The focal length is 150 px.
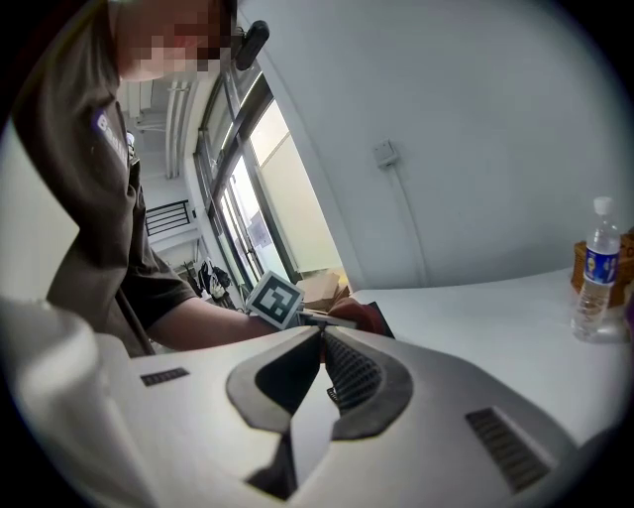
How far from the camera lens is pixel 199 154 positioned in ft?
8.111

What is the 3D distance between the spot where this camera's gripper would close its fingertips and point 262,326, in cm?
13.6

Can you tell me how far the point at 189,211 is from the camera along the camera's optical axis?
321.5cm

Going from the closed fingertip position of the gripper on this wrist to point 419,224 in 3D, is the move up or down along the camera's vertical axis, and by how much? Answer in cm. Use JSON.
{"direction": "up", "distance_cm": 15.7}

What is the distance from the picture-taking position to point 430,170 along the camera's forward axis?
0.403 metres

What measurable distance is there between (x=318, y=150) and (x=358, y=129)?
0.698 ft

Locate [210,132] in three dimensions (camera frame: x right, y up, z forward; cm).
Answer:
(-208.0, 230.4, 202.2)

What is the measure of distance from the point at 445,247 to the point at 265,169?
1.561 metres

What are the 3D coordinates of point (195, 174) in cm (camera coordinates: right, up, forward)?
(-288.7, 183.9, 267.2)

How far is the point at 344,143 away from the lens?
553mm

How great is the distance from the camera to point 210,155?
2149mm

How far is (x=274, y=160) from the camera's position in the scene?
1.220 metres

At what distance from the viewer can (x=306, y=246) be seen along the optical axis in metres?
1.357

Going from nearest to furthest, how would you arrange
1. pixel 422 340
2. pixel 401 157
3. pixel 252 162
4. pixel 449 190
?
pixel 422 340 → pixel 449 190 → pixel 401 157 → pixel 252 162

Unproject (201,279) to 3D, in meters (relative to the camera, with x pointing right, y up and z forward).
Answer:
(-2.553, -0.576, 2.740)

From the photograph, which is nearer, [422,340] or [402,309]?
[422,340]

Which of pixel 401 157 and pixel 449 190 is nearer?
pixel 449 190

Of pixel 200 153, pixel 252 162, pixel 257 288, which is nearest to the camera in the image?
pixel 257 288

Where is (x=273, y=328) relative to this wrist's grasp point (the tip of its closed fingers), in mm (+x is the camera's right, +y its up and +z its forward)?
(-58, -57, 91)

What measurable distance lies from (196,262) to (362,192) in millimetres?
4294

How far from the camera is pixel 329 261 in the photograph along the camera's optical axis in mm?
1238

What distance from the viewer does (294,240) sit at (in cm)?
143.7

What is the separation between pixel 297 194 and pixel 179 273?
4055 mm

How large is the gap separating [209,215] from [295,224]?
8.947ft

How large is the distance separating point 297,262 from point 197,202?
304.0 centimetres

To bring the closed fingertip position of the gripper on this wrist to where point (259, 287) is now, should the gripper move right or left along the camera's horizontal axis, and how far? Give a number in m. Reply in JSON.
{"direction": "left", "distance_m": 0.079}

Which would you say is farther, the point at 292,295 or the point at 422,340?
the point at 422,340
